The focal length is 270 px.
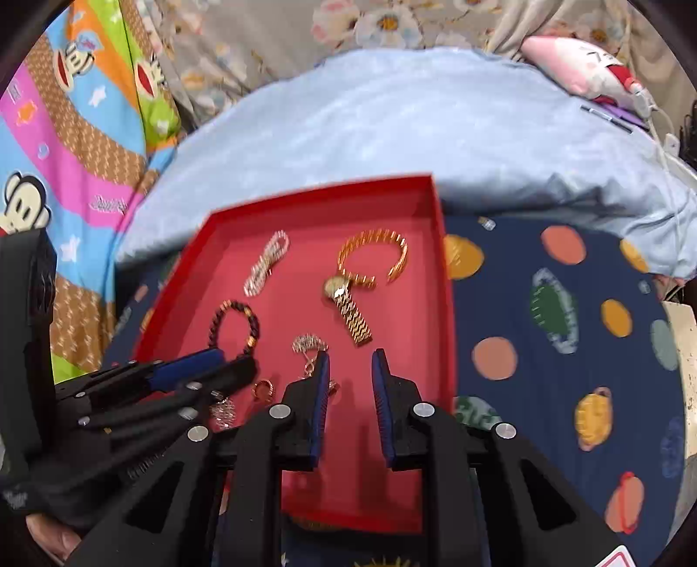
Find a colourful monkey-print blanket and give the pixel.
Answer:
(65, 131)

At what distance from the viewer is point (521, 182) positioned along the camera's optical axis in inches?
8.23

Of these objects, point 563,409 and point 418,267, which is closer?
point 563,409

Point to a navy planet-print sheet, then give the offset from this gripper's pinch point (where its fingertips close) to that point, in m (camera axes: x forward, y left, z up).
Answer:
(545, 349), offset (0.016, -0.131, -0.001)

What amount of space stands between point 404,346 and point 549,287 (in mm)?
126

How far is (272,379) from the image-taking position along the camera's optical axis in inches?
7.33

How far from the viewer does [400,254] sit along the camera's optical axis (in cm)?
22.3

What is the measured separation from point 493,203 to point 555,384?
17.6 centimetres

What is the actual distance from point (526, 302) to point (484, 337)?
47 millimetres

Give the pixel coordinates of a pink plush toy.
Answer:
(584,70)

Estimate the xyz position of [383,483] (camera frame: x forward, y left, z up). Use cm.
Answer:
(12.8, -1.9, -11.0)

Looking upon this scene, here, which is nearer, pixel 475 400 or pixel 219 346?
pixel 475 400

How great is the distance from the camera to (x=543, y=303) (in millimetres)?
164

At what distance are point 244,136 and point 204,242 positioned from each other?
1.134 feet

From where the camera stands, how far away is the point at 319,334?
20.0cm

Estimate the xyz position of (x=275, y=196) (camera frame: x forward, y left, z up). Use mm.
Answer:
(246, 73, 95)

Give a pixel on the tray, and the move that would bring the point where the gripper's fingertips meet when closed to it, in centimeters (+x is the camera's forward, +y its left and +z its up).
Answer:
[444,279], offset (1.5, -5.2, 4.4)

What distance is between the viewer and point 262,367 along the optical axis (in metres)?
0.19

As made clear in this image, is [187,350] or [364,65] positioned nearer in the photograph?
[187,350]

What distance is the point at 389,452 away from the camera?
0.220 feet

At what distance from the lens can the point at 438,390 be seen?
152 millimetres
